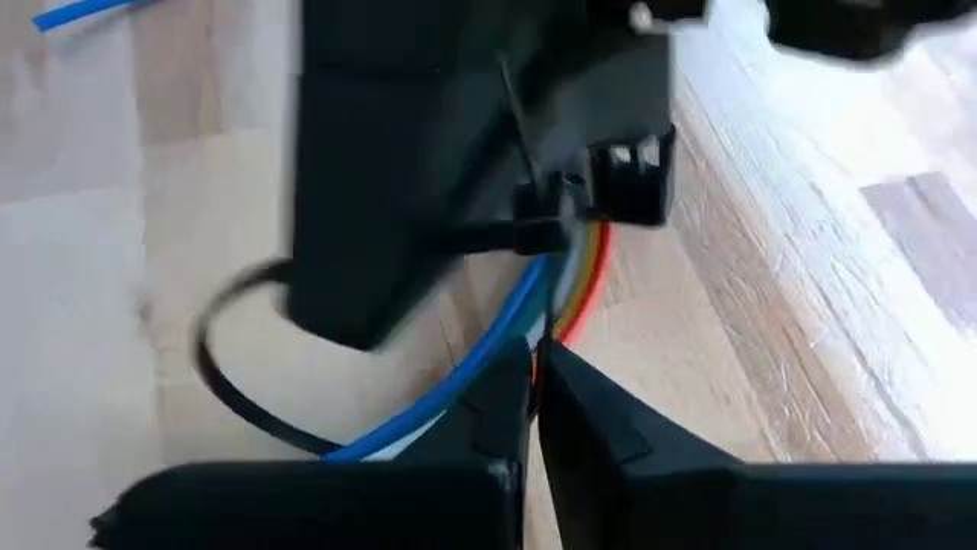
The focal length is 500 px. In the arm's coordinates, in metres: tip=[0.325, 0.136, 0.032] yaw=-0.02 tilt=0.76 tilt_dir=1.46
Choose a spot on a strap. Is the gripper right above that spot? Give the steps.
Strap: at (272, 272)
Going straight down, the gripper lands at: (509, 398)
Error right in the picture ≈ -0.079 m
Error up in the picture ≈ 0.037 m
Picture right, in the arm's axes = (cos(yaw), sin(yaw)) = (cos(-0.02), sin(-0.02)) = (1.000, -0.020)
Picture up, in the arm's axes = (-sin(yaw), cos(yaw)) = (0.020, 1.000)
Move = error right · picture right + error up · picture up = -0.079 · (1.000, -0.020) + 0.037 · (0.020, 1.000) = (-0.078, 0.039) m
Goal = tip + move = (0.325, 0.136) + (-0.078, 0.039) = (0.247, 0.175) m
Distance to move = √((-0.078)² + 0.039²) = 0.087 m
Lined up (within 0.02 m)? 0.087 ≥ 0.02, so no
